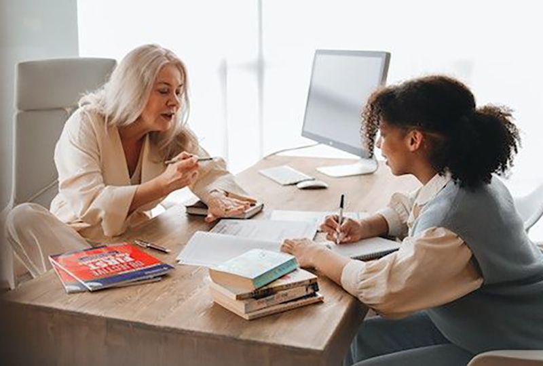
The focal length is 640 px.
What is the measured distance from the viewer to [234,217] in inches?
76.2

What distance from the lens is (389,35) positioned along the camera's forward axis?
3750 mm

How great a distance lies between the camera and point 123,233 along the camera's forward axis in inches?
71.2

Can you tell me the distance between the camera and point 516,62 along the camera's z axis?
3.56 meters

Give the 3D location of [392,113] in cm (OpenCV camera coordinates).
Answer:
(28, -16, 148)

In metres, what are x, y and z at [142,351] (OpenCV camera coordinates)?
(-0.25, 0.32, 1.22)

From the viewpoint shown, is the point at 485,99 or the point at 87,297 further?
the point at 485,99

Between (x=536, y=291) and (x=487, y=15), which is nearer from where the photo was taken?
(x=536, y=291)

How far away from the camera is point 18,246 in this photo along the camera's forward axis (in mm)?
1872

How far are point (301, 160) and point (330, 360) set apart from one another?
1.73 meters

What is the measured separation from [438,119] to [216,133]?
115 inches

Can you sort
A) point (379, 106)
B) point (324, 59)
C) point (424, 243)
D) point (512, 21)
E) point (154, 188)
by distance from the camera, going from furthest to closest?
point (512, 21) > point (324, 59) > point (154, 188) > point (379, 106) > point (424, 243)

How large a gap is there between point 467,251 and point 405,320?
0.53 metres

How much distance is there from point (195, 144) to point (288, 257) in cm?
103

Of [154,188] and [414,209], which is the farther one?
[154,188]

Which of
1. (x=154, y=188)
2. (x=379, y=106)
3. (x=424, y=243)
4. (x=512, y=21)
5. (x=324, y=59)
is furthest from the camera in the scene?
(x=512, y=21)

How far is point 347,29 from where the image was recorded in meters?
3.85

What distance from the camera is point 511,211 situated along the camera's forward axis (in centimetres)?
142

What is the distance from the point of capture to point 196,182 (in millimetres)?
2121

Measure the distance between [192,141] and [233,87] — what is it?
6.60ft

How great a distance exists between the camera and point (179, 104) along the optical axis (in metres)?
2.18

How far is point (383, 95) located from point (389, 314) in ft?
1.69

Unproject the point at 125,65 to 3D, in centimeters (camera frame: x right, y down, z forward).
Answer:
(-48, -39, 211)
